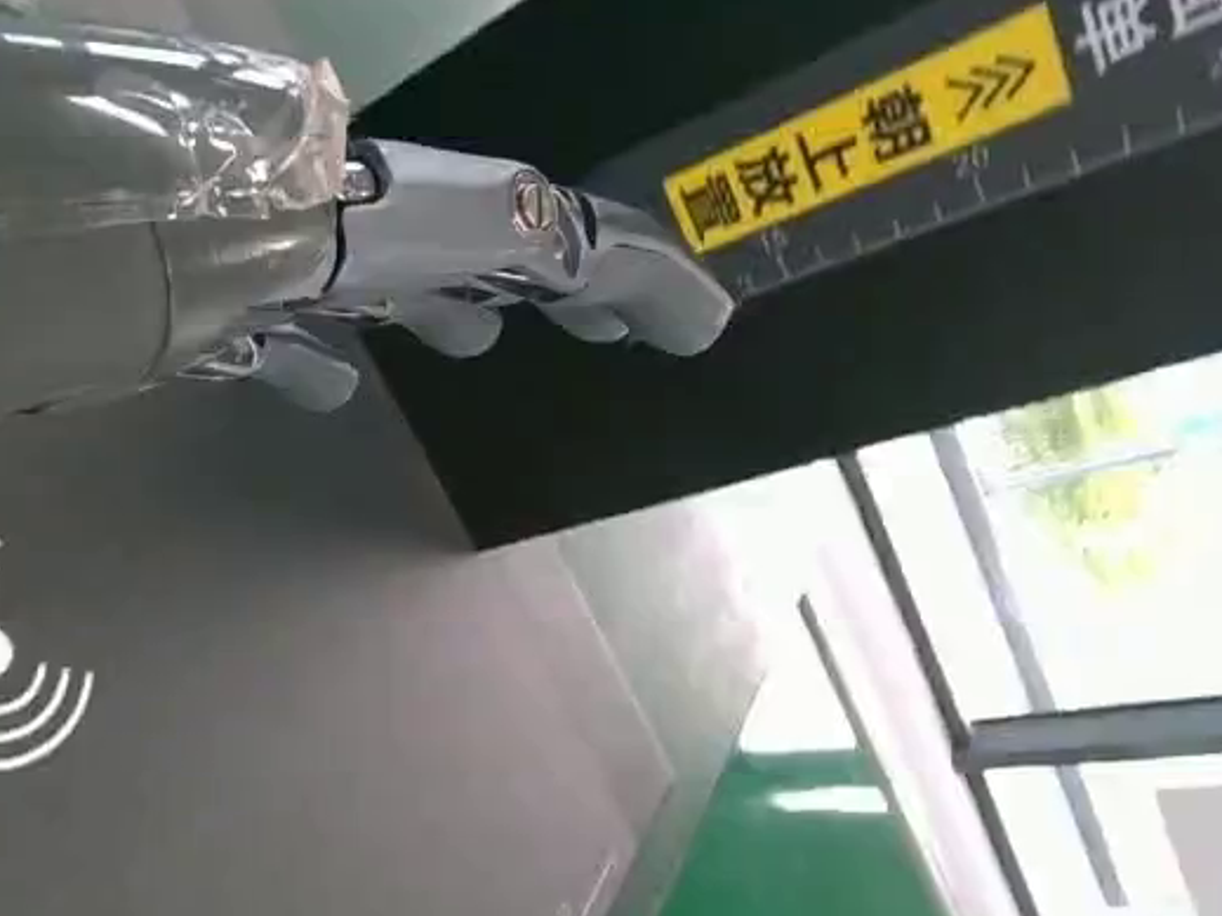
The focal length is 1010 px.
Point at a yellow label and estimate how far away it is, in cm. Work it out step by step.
Position in the image: (990, 81)
Edges: (852, 91), (888, 178)
Size in the image = √((888 - 852)² + (178 - 91)²) = 94 px
Actual size ≈ 2.1 cm
Depth = focal length · actual size / size in the image = 1010 · 2.1 / 94 = 22.6 cm
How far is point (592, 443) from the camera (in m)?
0.311
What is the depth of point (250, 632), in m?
0.274
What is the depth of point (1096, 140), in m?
0.213
